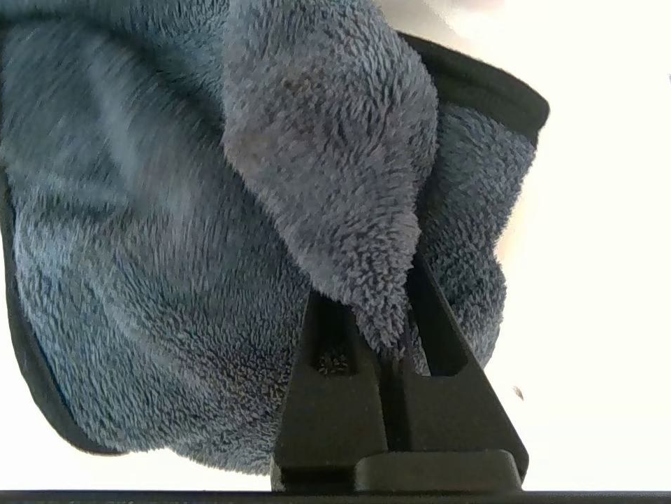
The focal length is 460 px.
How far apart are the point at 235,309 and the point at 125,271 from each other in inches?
1.20

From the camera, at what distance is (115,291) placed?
0.116 meters

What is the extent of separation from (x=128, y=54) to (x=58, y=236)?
5.3cm

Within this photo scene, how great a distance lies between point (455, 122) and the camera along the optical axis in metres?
0.111

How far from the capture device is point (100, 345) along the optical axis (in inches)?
4.76

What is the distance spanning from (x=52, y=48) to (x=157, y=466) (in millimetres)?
137

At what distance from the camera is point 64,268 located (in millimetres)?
119

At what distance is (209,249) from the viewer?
116 millimetres

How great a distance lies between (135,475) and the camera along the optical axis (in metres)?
0.159

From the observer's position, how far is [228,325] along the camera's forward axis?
0.115m

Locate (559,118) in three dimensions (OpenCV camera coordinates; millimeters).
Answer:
(66, -39, 133)

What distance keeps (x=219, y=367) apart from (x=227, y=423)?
1.6cm

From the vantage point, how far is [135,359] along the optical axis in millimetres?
120

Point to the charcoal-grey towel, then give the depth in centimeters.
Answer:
(158, 280), 11.6 centimeters

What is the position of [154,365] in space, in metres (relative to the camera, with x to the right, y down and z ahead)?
(-0.048, 0.030, 0.119)
